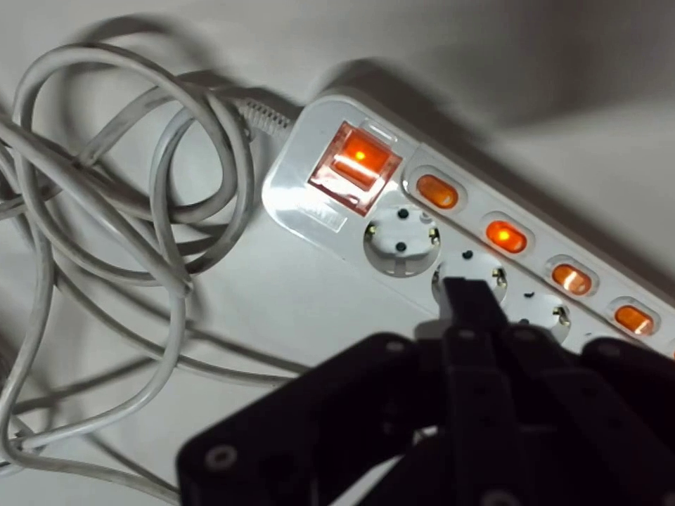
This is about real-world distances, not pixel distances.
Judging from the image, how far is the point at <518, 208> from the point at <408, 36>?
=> 4.0 inches
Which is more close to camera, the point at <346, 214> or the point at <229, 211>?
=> the point at <346, 214>
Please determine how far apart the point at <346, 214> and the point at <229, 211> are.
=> 3.2 inches
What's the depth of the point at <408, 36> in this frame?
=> 10.1 inches
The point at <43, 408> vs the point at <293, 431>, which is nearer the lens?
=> the point at <293, 431>
